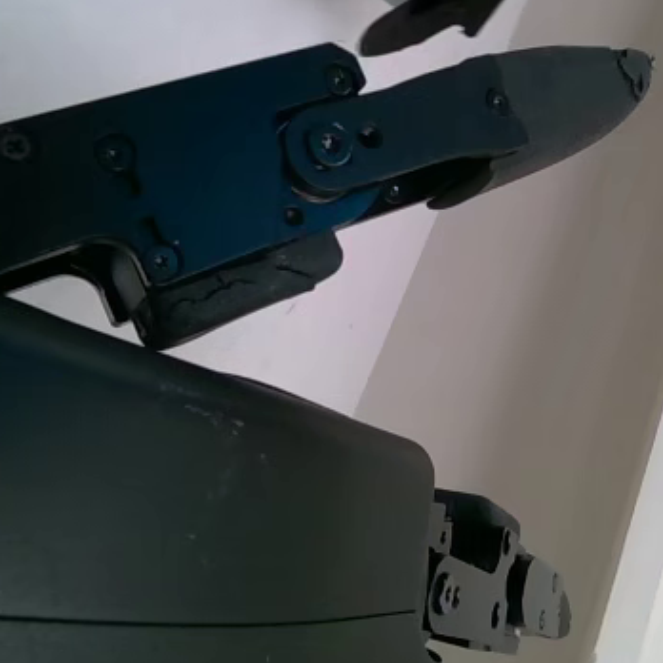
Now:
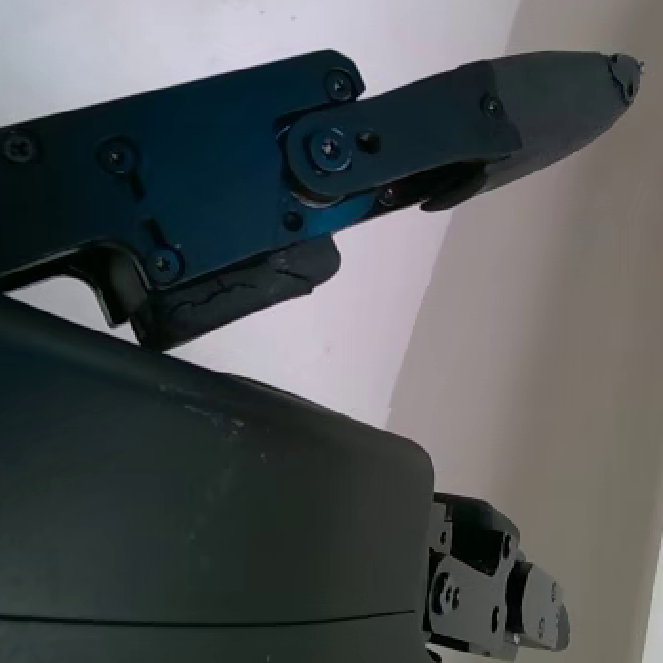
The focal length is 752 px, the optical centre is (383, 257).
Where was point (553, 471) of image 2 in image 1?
[545, 405]
